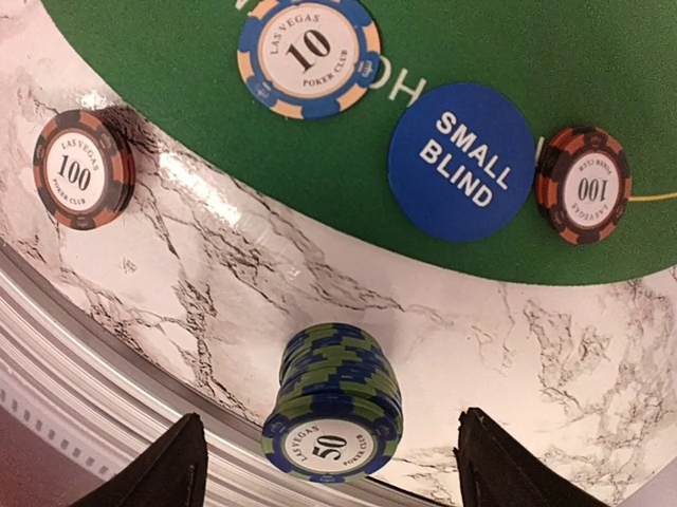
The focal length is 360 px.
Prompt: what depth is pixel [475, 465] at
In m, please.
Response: 0.080

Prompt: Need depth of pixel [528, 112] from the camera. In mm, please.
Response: 98

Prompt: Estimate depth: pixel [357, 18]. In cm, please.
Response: 8.6

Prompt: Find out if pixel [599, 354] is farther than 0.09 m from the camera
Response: yes

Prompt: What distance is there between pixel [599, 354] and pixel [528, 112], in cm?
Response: 12.5

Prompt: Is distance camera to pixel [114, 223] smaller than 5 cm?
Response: no

